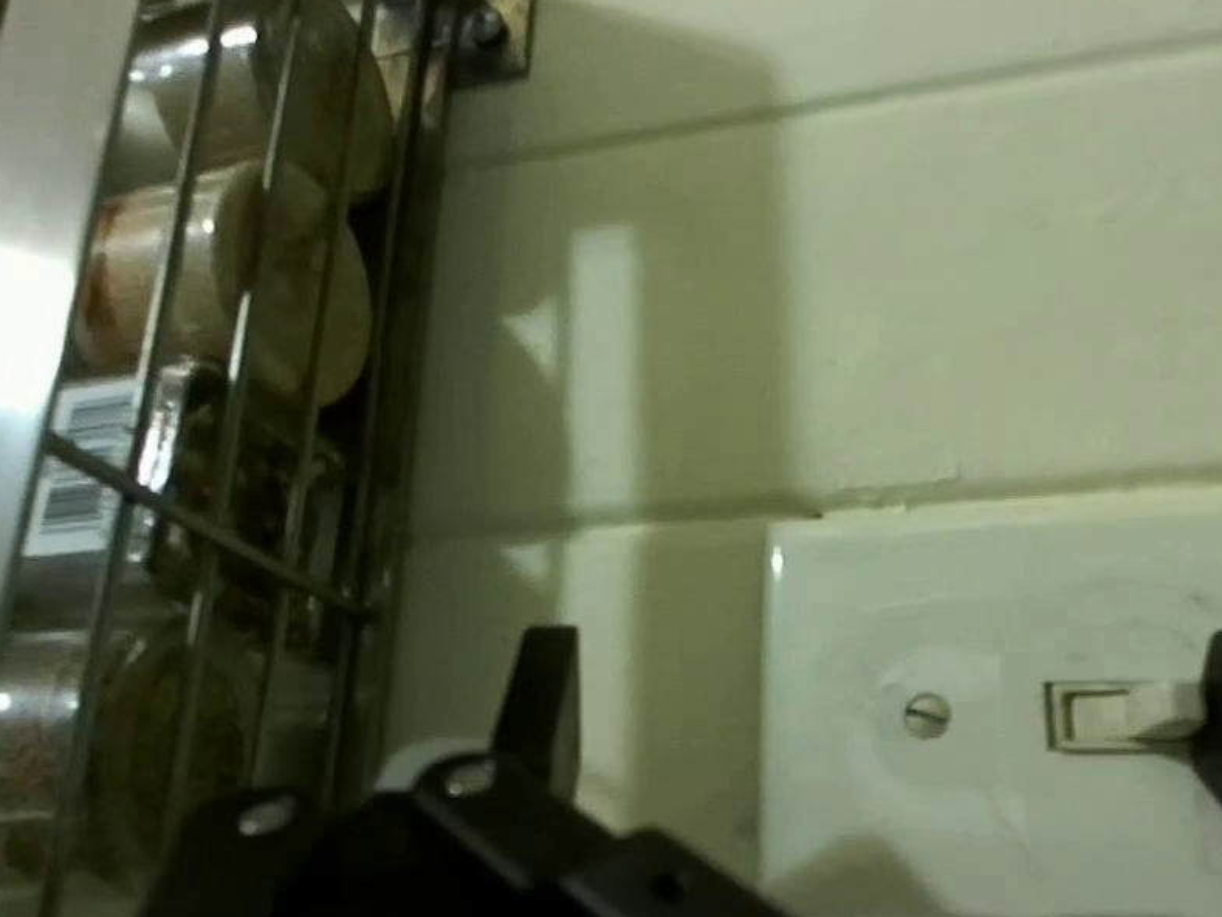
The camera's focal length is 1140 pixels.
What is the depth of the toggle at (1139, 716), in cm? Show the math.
Real size ≈ 2.3 cm
Endpoints: (1044, 718), (1207, 716)
Size in pixels = √((1207 − 1044)² + (718 − 716)²) = 163 px
Depth = focal length × real size / size in pixels = 1140 × 2.3 / 163 = 16.1 cm
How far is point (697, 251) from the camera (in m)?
0.222
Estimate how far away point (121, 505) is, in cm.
15.6
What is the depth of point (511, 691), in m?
0.135
